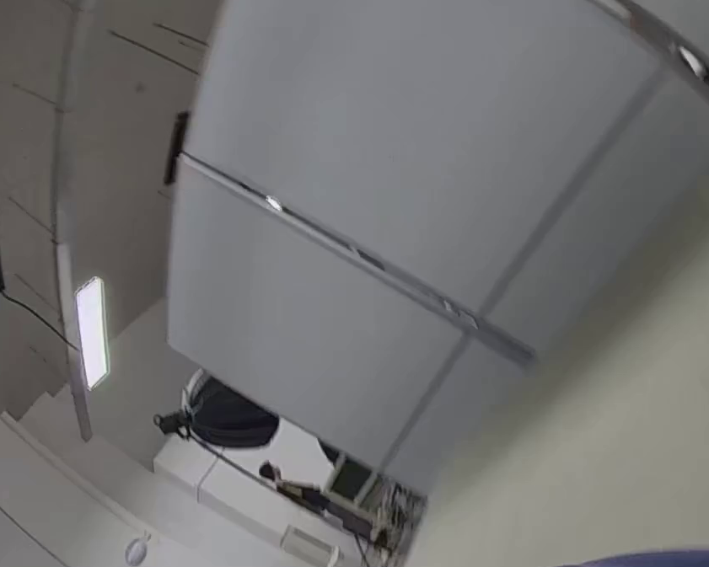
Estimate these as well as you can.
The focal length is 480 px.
At what distance from the camera does point column 640, row 215 appear? Measure in feet. Digits only.

3.7

In this picture, how far from the camera is point column 166, row 455? Measure in feet. Digits only.

20.2

Estimate the distance from the camera to point column 509, row 459. Measure in feet. Digits only.

2.7

Compare the depth of point column 229, row 48 and point column 235, row 413. Which is farther?

point column 235, row 413

what is distance of point column 186, row 417 to the camera
Measure in feet. Digits only.

11.7

Could you estimate how far point column 237, row 196 is from the camera? Measure in feet. Digits only.

5.7

